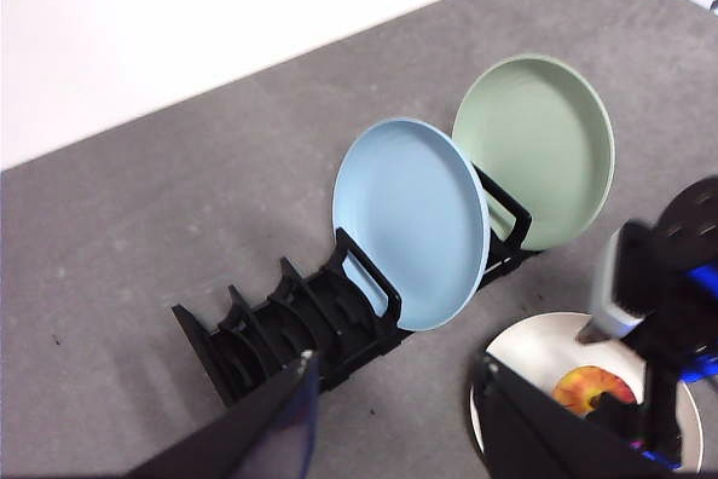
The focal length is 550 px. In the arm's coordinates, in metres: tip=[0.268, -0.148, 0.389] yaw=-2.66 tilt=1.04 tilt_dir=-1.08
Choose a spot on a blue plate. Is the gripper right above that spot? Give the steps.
Blue plate: pixel (411, 224)
Spot straight below the gripper: below the picture
Gap right in the picture: about 0.010 m
Gap up in the picture: about 0.305 m
Picture right, in the arm's axes = (cos(yaw), sin(yaw)) = (cos(-2.66), sin(-2.66)) = (-0.886, -0.463)
Picture up, in the arm's axes = (-sin(yaw), cos(yaw)) = (0.463, -0.886)
Move = gap right * picture right + gap up * picture up = 0.010 * (-0.886, -0.463) + 0.305 * (0.463, -0.886) = (0.132, -0.275) m
New position = tip + move = (0.268, -0.148) + (0.132, -0.275) = (0.400, -0.423) m
Length of the move = sqrt(0.132^2 + (-0.275)^2) = 0.305 m
Lined up (within 0.02 m)? 0.305 >= 0.02, so no
